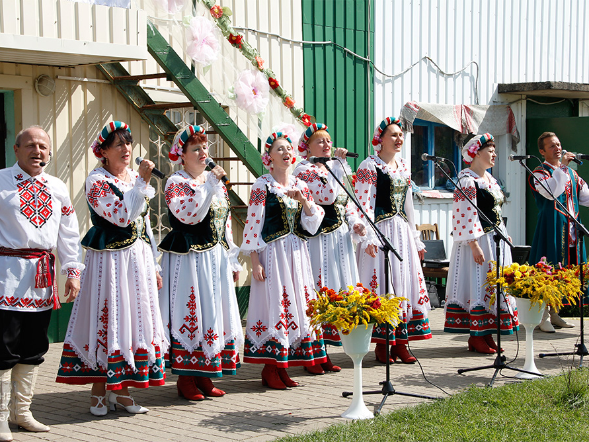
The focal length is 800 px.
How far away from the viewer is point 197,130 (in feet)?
18.9

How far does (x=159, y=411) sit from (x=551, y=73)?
10.1 meters

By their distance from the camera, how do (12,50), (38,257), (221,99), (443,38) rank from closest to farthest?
(38,257) → (12,50) → (221,99) → (443,38)

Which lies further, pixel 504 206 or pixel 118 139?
pixel 504 206

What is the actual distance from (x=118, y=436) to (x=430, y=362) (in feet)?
10.6

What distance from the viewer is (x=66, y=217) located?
5097 mm

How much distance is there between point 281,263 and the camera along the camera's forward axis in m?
6.18

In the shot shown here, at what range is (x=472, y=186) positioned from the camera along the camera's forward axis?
7311 mm

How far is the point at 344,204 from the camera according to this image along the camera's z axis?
687 centimetres

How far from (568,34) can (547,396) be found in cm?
959

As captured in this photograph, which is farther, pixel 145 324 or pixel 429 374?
pixel 429 374

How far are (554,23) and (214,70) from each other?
7527 mm

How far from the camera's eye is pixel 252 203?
20.4 feet

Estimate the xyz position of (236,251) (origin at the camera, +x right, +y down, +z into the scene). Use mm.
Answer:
(-437, 231, 6016)

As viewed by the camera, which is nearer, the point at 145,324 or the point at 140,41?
the point at 145,324

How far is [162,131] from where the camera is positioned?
8363mm

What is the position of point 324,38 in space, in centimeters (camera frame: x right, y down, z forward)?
(39, -234, 1030)

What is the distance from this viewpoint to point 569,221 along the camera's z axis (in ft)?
28.8

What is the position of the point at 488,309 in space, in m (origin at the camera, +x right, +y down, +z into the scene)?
(1.77, 0.81, 7.33)

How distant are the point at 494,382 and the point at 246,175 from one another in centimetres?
429

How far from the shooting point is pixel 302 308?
20.3 ft

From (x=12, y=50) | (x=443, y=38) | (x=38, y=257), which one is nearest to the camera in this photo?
(x=38, y=257)

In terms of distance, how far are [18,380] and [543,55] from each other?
35.0ft
